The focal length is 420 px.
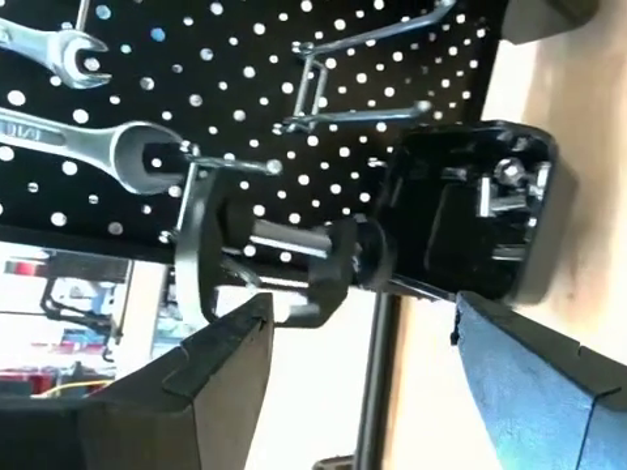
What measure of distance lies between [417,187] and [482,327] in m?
0.225

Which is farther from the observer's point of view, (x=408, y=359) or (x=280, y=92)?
(x=408, y=359)

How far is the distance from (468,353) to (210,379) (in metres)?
0.060

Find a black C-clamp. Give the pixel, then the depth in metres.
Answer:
(193, 268), 0.172 metres

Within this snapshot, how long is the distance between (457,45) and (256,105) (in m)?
0.184

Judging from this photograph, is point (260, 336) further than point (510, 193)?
No

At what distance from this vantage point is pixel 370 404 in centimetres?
39.7

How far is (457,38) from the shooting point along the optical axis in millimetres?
336

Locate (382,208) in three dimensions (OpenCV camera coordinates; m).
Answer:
(0.049, -0.019, 0.299)

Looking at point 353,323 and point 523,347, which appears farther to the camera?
point 353,323

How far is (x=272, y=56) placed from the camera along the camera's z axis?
266 mm

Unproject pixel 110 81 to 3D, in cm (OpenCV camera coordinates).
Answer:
(-10.3, -7.8, 21.8)

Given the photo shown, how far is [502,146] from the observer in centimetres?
24.6

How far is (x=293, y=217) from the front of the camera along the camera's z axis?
273 millimetres

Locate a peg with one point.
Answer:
[231, 165]

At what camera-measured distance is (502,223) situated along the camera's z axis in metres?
0.249

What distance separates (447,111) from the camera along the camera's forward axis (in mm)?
336

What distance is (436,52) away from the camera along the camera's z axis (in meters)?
0.327

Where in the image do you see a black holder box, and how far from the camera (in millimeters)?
[473, 223], 269 millimeters

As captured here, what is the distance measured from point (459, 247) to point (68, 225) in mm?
226
